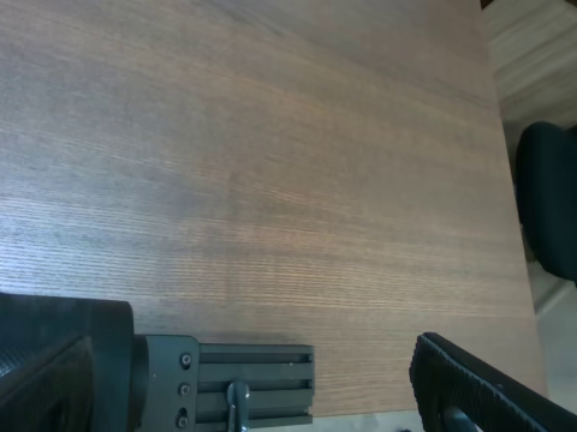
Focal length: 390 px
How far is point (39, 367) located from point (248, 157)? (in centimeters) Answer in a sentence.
The distance of point (39, 367) from point (248, 157) is about 31.2 centimeters.
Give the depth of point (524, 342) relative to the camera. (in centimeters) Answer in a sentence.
The photo places point (524, 342) at a depth of 51.2 centimeters.
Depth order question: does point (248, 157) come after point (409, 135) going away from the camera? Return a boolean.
false
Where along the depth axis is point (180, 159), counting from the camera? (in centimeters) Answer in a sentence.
Judging by eye, point (180, 159) is 34.0 centimeters from the camera.
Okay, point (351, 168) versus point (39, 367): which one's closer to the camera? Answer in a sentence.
For point (351, 168) versus point (39, 367), closer to the camera is point (39, 367).
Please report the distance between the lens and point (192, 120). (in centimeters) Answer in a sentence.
In camera coordinates, point (192, 120) has a depth of 35.5 centimeters.
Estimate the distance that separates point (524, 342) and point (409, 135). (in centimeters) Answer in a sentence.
A string stretched from point (524, 342) to point (409, 135) would measure 29.5 centimeters.
